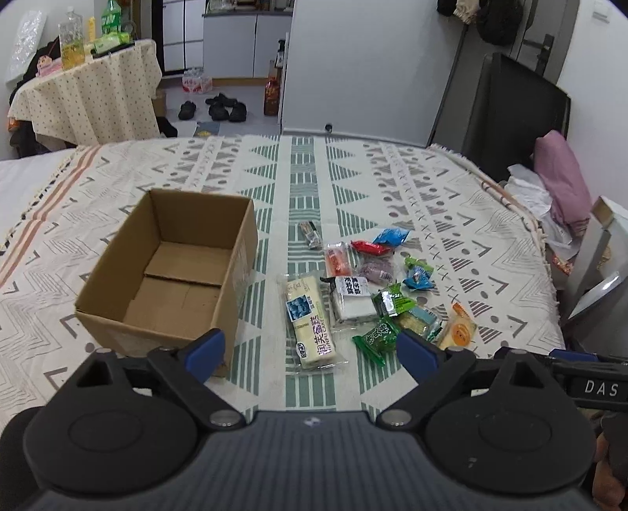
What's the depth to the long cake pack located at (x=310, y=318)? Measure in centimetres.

32.5 cm.

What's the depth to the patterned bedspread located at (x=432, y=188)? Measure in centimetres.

58.3 cm.

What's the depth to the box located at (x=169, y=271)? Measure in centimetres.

36.4 cm.

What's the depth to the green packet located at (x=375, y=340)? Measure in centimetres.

31.3 cm.

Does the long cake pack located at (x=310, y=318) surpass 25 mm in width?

Yes.

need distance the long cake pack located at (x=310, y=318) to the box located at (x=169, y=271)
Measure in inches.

8.0 in.

